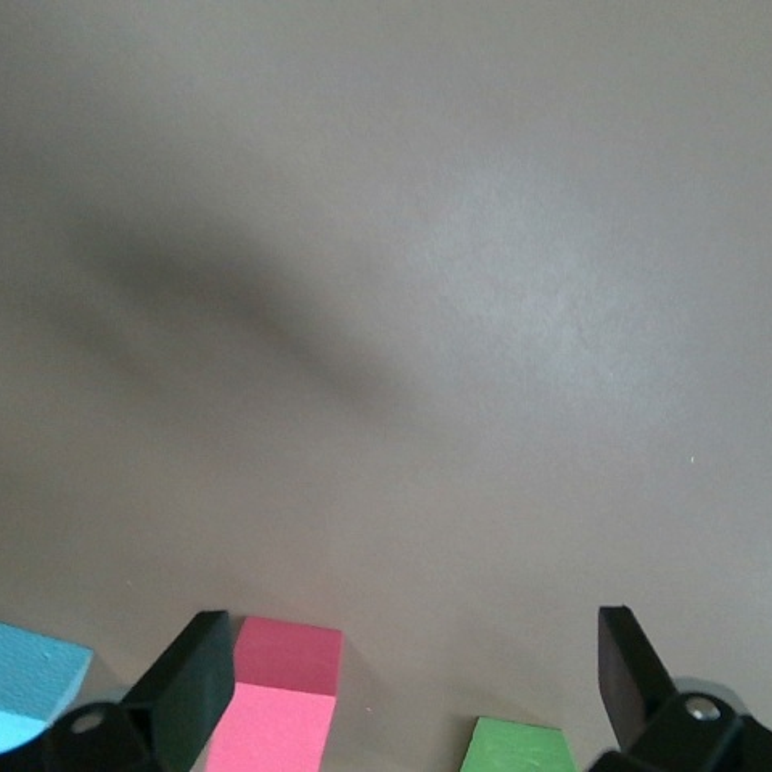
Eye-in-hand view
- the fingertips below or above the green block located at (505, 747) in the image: Above.
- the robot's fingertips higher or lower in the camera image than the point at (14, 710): Higher.
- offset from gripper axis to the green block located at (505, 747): Right by 4.3 cm, down by 18.9 cm.
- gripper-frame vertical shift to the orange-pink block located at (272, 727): Down by 13.6 cm.
